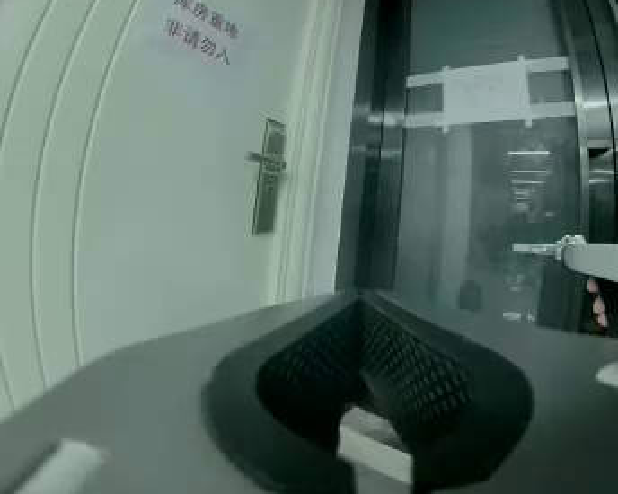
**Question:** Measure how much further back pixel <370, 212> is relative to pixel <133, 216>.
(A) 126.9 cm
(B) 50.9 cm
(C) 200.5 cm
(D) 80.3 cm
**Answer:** (B) 50.9 cm

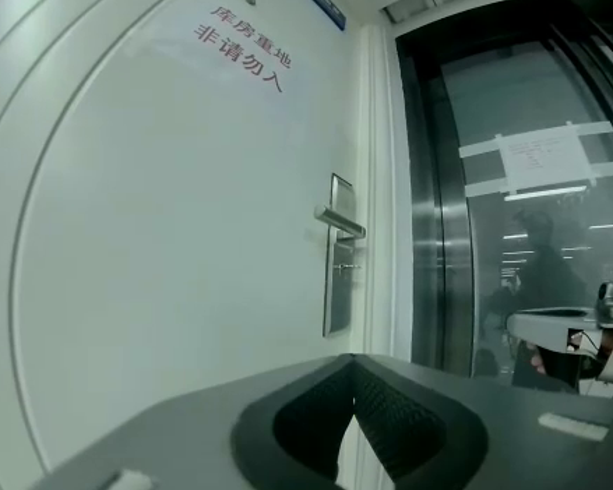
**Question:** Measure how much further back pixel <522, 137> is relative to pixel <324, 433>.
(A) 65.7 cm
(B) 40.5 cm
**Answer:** (B) 40.5 cm

